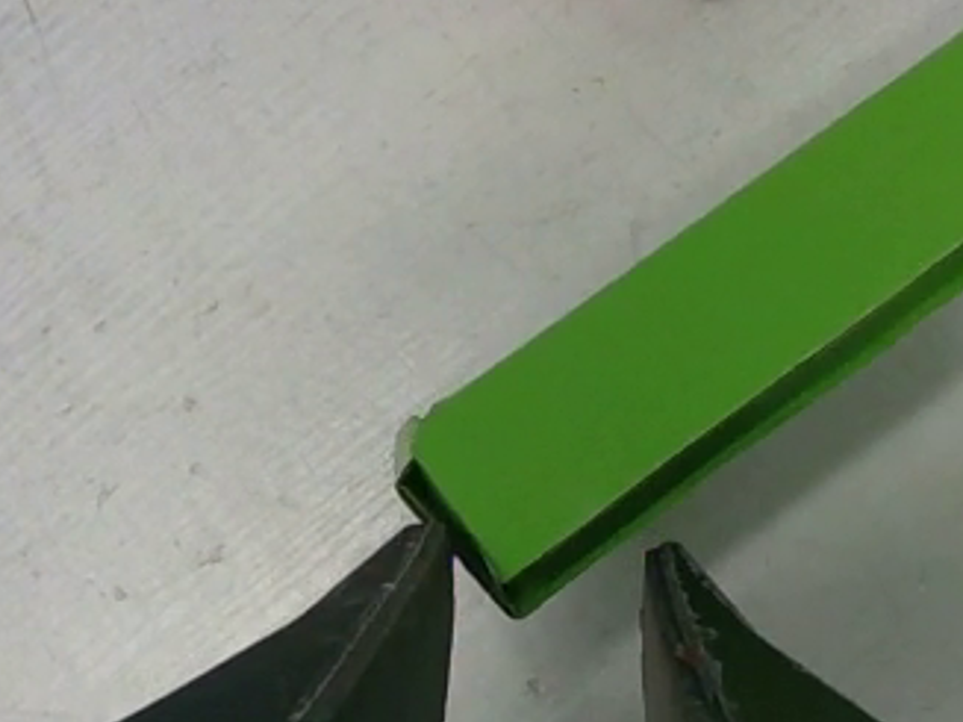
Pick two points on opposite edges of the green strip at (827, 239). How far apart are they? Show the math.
True size ~ 2.9 cm
Edges: (775, 169), (898, 335)
Size in the image = sqrt((898 - 775)**2 + (335 - 169)**2) = 207 px
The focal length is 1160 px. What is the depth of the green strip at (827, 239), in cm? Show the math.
Depth = focal length * true size / size in the image = 1160 * 2.9 / 207 = 16.3 cm
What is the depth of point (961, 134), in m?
0.153
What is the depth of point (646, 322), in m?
0.153
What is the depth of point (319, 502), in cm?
22.9
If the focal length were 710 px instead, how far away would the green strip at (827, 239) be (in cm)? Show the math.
Depth = focal length * true size / size in the image = 710 * 2.9 / 207 = 9.9 cm
